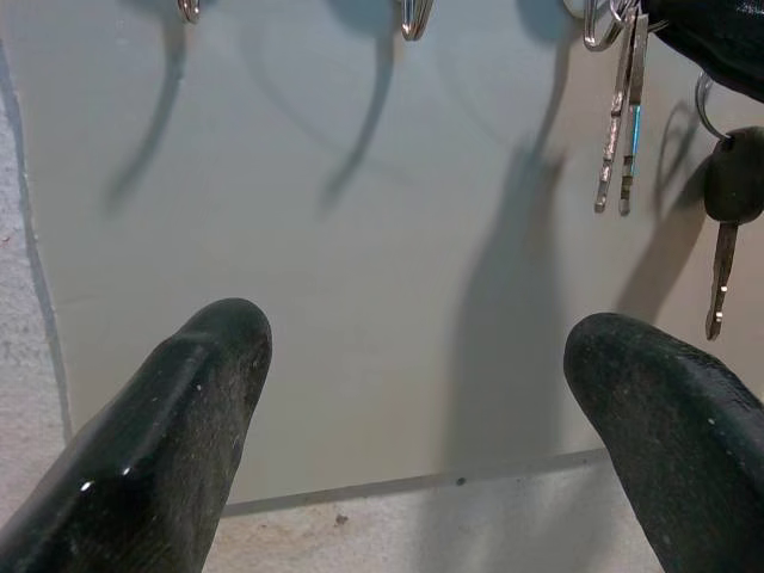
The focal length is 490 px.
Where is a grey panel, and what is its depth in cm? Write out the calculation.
Location: (358, 239)
Endpoints: (39, 251), (712, 251)
Apparent span = 712 - 39 = 673 px
Real span ≈ 24.1 cm
Distance = focal length · real span / apparent span = 490 · 24.1 / 673 = 17.5 cm
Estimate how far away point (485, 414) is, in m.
0.20
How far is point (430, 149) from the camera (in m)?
0.16
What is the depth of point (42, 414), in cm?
15.9
